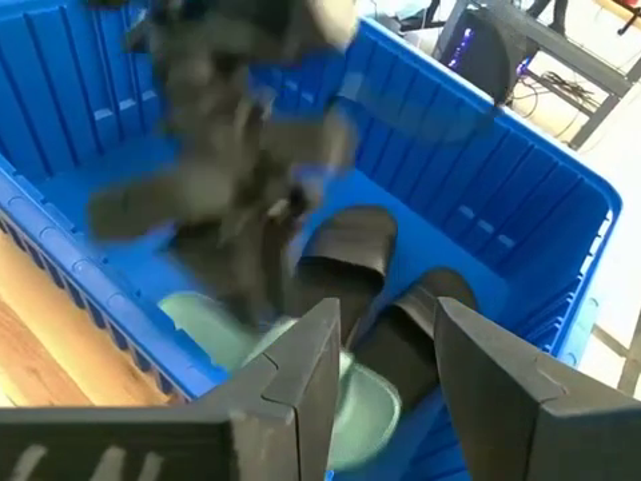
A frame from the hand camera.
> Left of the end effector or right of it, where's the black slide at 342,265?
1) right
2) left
2
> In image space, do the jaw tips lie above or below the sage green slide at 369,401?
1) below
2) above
2
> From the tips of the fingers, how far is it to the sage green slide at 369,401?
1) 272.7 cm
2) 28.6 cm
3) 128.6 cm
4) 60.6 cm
2
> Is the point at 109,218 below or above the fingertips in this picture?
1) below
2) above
2
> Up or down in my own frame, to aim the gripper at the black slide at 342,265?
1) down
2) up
1
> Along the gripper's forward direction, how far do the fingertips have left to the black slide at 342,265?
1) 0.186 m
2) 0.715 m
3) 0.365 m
3
